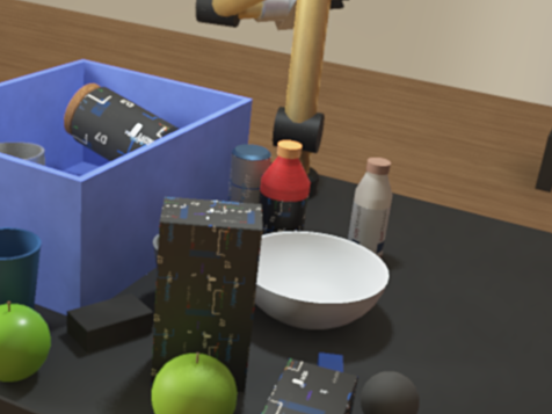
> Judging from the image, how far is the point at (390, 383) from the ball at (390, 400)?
17mm.
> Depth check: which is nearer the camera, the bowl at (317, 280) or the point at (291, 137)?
The bowl at (317, 280).
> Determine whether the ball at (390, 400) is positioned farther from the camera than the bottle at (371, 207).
No.
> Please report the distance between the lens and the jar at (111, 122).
1161mm.
